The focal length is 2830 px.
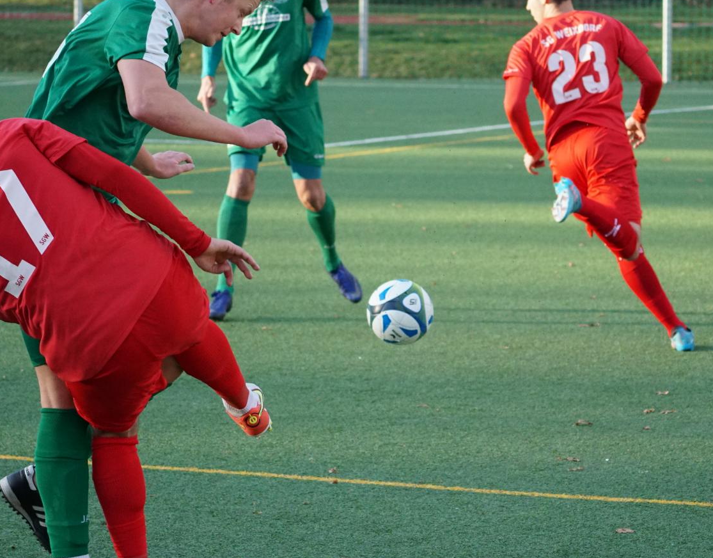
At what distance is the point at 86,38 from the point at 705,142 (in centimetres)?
2275

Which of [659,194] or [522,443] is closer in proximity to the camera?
[522,443]

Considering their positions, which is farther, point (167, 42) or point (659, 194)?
point (659, 194)

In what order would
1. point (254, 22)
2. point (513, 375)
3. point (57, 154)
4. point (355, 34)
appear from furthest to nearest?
point (355, 34) → point (254, 22) → point (513, 375) → point (57, 154)

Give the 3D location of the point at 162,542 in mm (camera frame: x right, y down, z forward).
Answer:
(-545, 737, 7920)

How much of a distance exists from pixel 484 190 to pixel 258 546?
14981 mm

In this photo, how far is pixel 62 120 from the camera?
23.0 feet

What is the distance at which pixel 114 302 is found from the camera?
613 centimetres

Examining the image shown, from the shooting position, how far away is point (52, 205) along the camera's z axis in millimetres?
6108

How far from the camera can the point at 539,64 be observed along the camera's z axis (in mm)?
12941

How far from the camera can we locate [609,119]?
511 inches

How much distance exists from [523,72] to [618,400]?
2404 millimetres

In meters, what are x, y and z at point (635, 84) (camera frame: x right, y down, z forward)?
(4.25, -2.96, 42.99)

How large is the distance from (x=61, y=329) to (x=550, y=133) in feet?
24.2

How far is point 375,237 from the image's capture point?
18.3 meters

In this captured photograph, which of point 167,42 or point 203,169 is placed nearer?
point 167,42

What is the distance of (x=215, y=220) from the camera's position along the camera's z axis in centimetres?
1921

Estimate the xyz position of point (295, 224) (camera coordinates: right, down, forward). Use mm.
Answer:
(-417, -367, 19199)

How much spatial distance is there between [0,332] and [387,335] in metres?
3.19

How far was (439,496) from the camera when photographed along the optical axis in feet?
28.4

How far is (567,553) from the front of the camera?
7718 mm

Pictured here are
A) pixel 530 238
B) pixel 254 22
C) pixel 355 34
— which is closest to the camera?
pixel 254 22

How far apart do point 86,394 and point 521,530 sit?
211 centimetres
